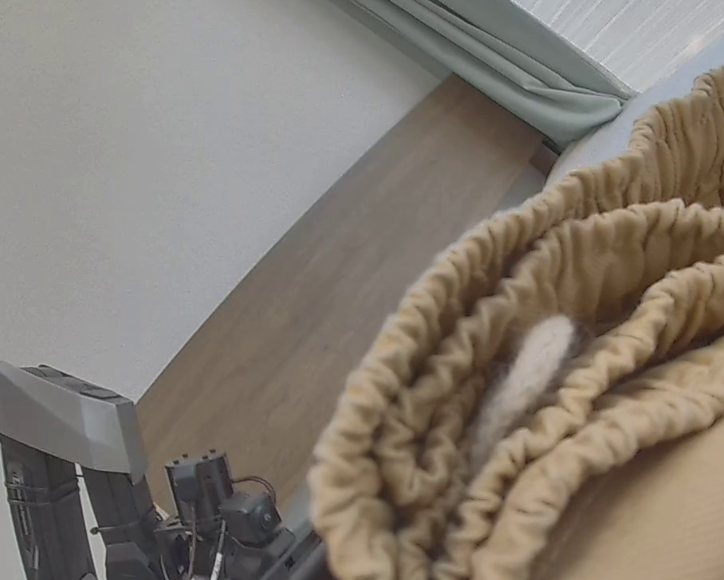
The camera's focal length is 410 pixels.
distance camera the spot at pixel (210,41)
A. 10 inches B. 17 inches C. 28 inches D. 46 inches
D
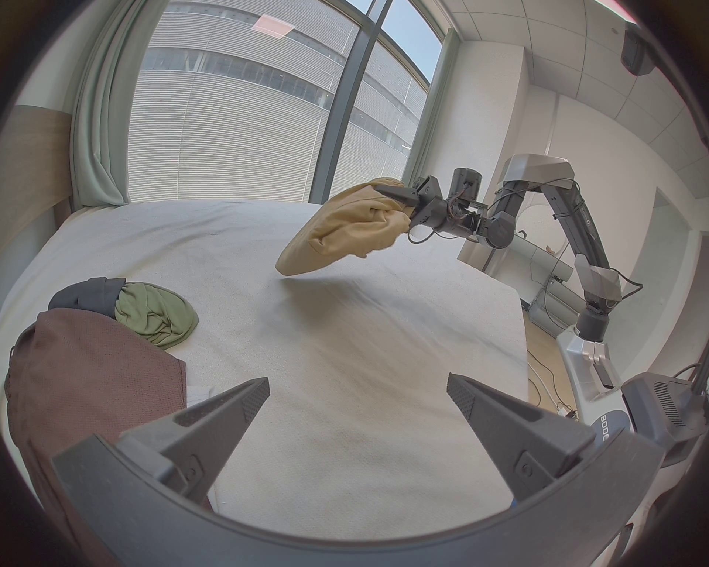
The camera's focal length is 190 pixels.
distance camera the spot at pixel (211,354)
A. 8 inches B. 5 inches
A
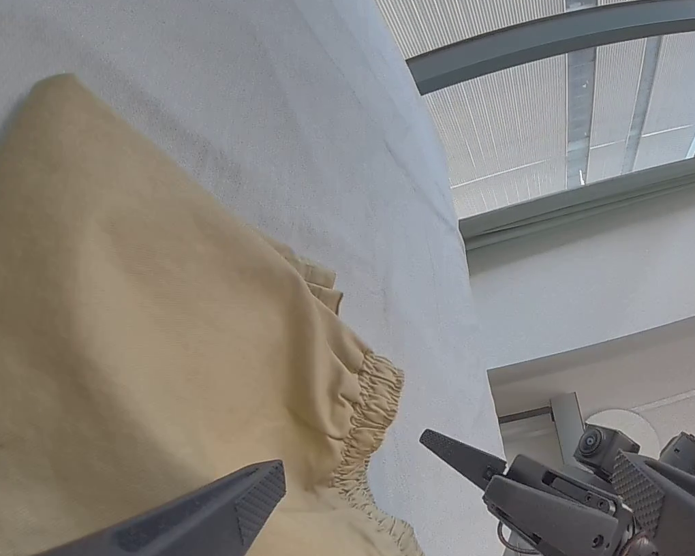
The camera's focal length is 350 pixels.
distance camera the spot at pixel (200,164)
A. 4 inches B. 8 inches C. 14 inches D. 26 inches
B
